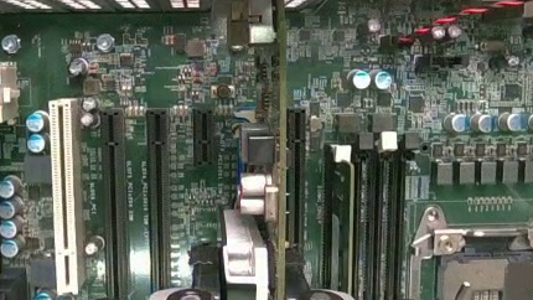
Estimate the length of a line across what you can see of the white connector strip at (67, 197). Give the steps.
Physical size ~ 8.5 cm
Edge pixels: (63, 100), (71, 293)
Apparent size = sqrt((71 - 63)**2 + (293 - 100)**2) = 193 px
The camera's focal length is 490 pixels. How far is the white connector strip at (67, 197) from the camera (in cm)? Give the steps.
Depth = focal length * physical size / apparent size = 490 * 8.5 / 193 = 21.6 cm
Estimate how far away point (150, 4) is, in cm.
19.2
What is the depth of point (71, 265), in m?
0.212
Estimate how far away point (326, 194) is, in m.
0.223
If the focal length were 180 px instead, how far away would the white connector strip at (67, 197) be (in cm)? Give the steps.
Depth = focal length * physical size / apparent size = 180 * 8.5 / 193 = 7.9 cm
